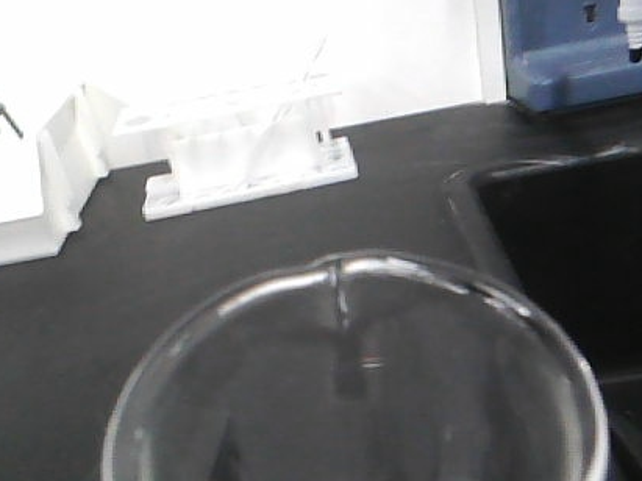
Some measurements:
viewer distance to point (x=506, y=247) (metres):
0.76
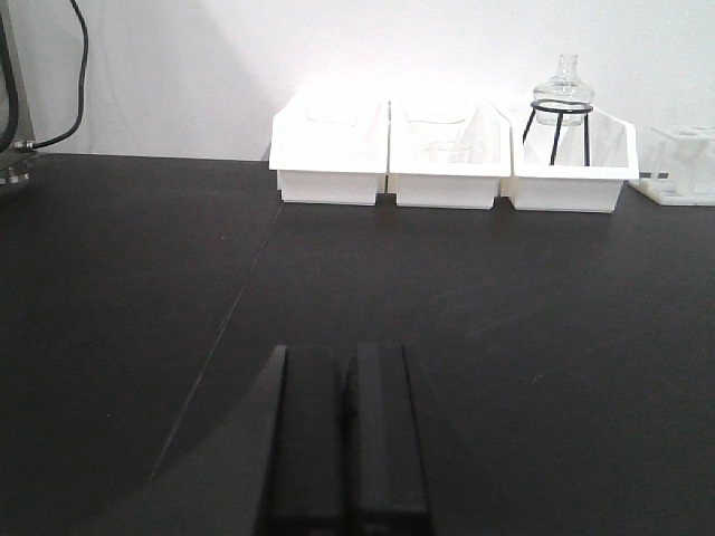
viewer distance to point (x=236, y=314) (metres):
0.49
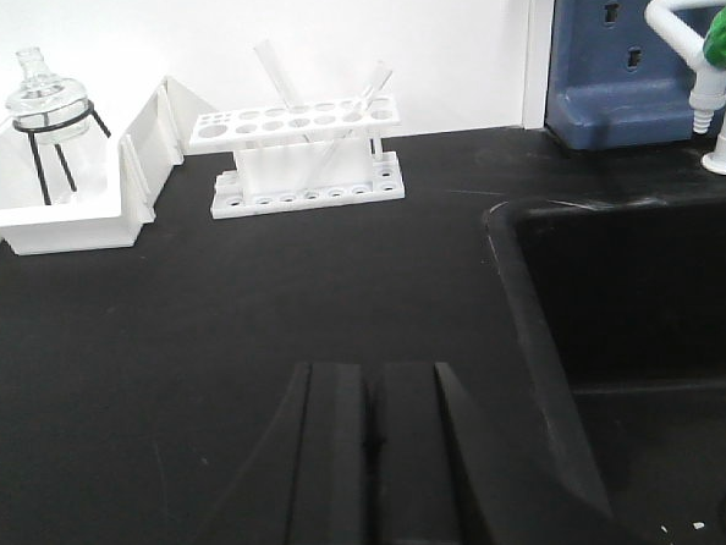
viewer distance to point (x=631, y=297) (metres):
0.68
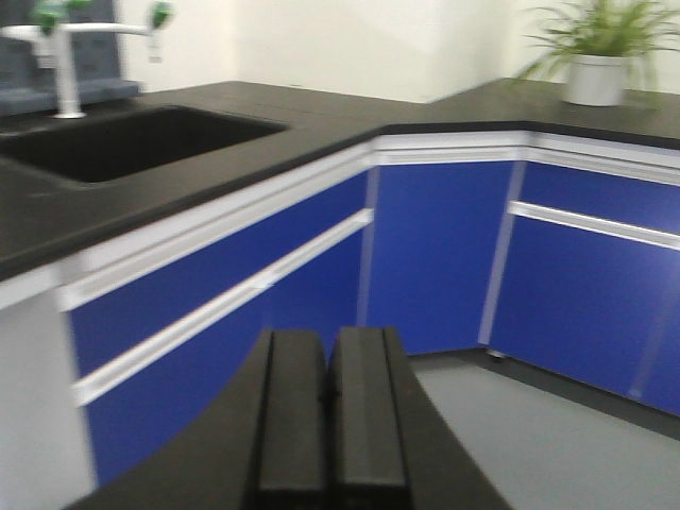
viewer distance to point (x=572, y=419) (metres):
1.40
